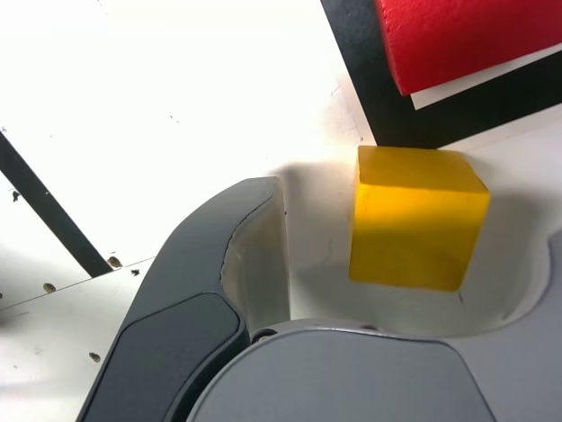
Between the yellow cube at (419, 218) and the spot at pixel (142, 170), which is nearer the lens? yellow cube at (419, 218)
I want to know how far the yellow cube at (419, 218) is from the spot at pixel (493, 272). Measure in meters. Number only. 0.078
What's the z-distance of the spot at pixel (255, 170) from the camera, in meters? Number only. 0.162
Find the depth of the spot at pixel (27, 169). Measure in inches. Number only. 7.4
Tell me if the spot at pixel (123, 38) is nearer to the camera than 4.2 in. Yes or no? no
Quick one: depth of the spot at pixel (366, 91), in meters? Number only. 0.136
